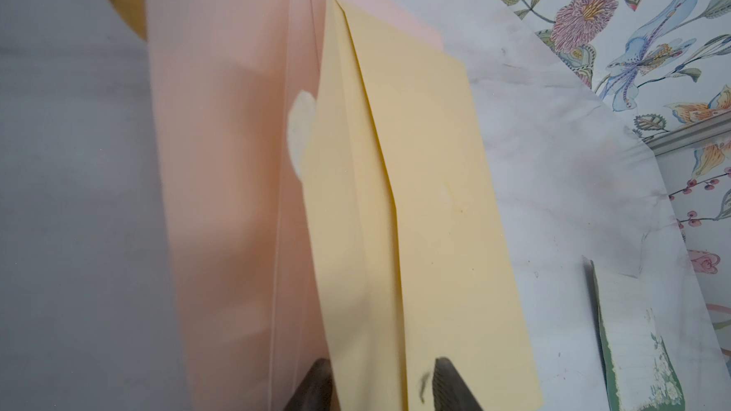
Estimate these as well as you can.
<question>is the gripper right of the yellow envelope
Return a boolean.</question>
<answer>False</answer>
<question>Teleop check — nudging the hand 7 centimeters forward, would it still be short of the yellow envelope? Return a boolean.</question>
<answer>False</answer>
